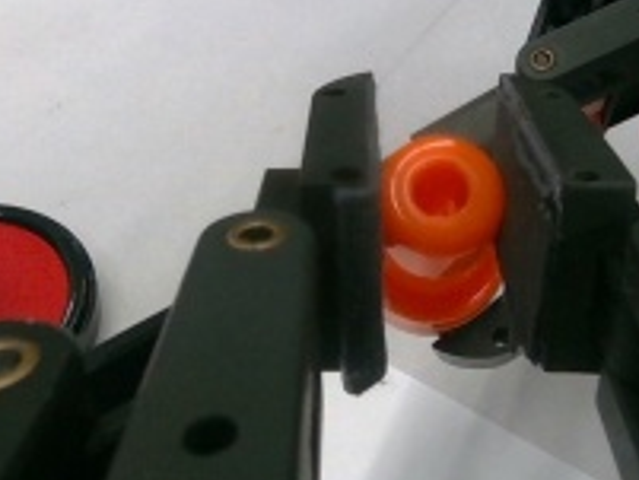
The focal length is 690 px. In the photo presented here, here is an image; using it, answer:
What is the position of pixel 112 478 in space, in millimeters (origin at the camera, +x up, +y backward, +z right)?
(-17, -51, -14)

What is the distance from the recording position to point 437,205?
104 millimetres

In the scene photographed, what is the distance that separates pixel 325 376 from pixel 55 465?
0.484ft

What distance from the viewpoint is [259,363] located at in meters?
0.06

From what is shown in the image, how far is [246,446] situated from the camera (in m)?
0.05

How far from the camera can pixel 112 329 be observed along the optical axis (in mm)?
206

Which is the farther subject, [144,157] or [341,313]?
[144,157]

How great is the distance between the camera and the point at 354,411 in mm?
198

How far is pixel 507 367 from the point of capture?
0.21 metres

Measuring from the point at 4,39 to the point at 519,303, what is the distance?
0.25 m

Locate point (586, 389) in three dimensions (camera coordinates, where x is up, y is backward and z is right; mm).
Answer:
(-46, -209, 83)

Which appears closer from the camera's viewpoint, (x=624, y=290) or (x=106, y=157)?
(x=624, y=290)

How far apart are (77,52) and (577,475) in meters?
0.23

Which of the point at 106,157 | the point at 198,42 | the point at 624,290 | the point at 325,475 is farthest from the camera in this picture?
the point at 198,42

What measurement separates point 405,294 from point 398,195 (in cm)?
1.6

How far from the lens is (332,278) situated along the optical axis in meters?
0.08

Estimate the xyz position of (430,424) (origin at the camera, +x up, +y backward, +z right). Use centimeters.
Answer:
(-5.2, -19.8, 3.2)

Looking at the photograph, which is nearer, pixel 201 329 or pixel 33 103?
pixel 201 329

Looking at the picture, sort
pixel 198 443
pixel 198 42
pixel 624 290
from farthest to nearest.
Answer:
pixel 198 42, pixel 624 290, pixel 198 443

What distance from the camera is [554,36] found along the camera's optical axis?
131 mm

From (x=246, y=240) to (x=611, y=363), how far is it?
46 millimetres

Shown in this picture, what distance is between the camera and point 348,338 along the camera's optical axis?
0.09m

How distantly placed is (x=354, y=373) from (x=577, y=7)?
0.308ft
